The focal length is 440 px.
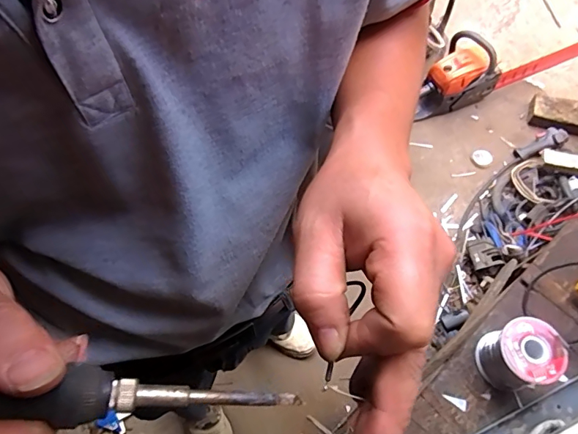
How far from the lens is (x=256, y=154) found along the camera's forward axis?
0.293 m

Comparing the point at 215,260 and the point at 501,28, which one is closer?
the point at 215,260

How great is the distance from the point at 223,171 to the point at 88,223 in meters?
0.097

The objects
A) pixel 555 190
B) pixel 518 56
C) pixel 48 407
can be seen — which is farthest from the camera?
pixel 518 56

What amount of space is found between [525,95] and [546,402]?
1254 mm

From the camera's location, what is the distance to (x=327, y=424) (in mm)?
1065

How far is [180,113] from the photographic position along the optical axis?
240 millimetres

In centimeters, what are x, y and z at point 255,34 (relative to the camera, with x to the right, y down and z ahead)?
(-1.7, -9.4, 22.8)

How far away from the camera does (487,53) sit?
1.294 meters

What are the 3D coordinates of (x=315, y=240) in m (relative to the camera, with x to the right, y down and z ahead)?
(0.012, 0.011, 0.201)

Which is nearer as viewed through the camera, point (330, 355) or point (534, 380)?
point (330, 355)

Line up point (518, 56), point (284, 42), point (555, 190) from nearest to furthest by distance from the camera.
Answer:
point (284, 42)
point (555, 190)
point (518, 56)

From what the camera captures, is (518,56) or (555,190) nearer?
(555,190)

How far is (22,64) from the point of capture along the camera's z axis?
0.184 m

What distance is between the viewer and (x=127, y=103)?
0.222 meters

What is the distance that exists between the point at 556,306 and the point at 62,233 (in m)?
0.483

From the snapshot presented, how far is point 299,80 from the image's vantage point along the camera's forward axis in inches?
10.58

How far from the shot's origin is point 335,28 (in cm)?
25.1

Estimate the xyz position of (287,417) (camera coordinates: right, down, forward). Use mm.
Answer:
(-4, 484, 1079)

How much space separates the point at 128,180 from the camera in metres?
0.263

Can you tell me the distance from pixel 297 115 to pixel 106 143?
11.9 centimetres

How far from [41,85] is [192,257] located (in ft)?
0.460

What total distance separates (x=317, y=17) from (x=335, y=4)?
0.039ft
